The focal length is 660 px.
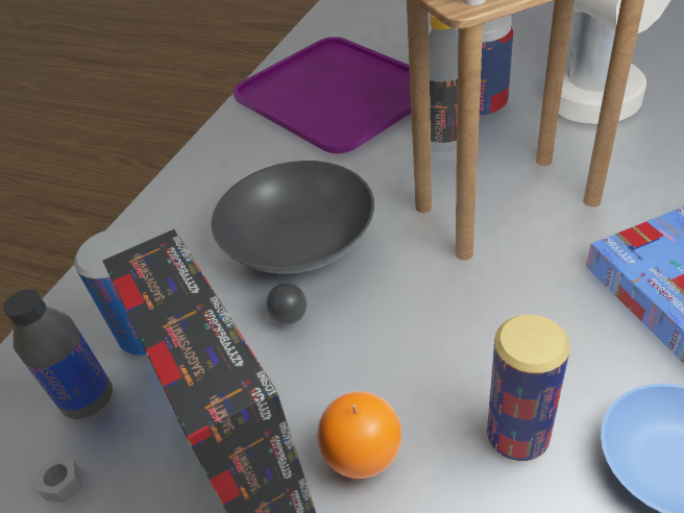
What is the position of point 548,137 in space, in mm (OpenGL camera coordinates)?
(248, 143, -797)

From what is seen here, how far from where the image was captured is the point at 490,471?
0.55 m

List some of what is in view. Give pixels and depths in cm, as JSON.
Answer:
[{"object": "tray", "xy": [331, 94], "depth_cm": 99.8}, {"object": "ball", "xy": [286, 303], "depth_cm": 65.8}, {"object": "bowl", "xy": [293, 216], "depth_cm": 80.5}, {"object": "box", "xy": [216, 392], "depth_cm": 40.2}]

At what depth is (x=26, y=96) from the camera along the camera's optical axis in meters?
2.62

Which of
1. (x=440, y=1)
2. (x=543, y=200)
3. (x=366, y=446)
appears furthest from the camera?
(x=543, y=200)

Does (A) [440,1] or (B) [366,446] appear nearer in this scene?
(B) [366,446]

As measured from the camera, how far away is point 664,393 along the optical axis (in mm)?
554

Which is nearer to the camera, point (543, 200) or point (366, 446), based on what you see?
point (366, 446)

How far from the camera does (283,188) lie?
0.82m

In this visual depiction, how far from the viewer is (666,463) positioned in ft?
1.74

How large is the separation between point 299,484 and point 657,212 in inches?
20.32

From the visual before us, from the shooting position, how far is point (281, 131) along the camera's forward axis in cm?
94.7

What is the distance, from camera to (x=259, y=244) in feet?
2.54

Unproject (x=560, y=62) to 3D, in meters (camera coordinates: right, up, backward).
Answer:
(0.239, 0.212, -0.730)

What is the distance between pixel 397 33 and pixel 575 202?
1.629 feet

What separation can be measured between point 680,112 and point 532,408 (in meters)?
0.57

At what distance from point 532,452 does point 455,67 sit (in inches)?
18.03

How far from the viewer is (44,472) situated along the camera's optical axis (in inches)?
22.63
